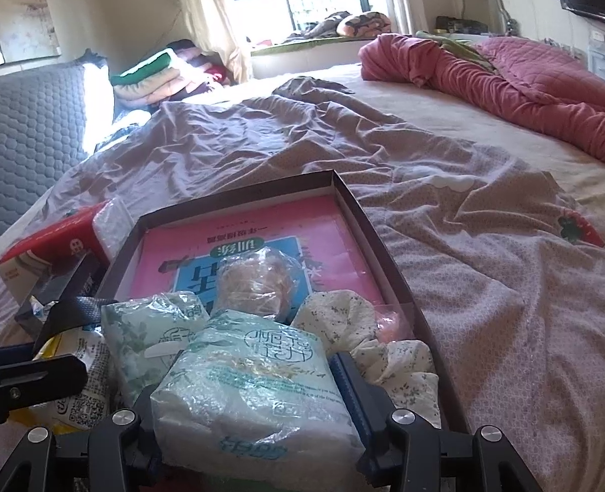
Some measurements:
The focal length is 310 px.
Q1. So how far is the green-printed tissue pack at pixel column 257, row 385 from the floral cloth at pixel column 352, row 325?
A: 0.064 m
B: 0.034 m
C: 0.121 m
D: 0.227 m
A1. A

Q2. quick check: the floral cloth at pixel column 352, row 325 or the surface at column 81, row 280 closer to cam?
A: the surface at column 81, row 280
B: the floral cloth at pixel column 352, row 325
A2. B

Q3. Distance, the surface at column 243, row 491 to the surface at column 301, row 129?
A: 0.522 m
B: 0.343 m
A3. A

Q4. checking depth order, the surface at column 89, row 71 or the surface at column 303, row 358 nearer the camera?
A: the surface at column 89, row 71
B: the surface at column 303, row 358
A4. B

Q5. From where this photo was taken, how far away is the green-printed tissue pack at pixel column 257, row 385?
A: 0.136 m
B: 0.081 m
A5. B

Q6. Tell me the distance from the viewpoint to the surface at column 301, row 129.
A: 0.261 m
B: 0.515 m
A6. B

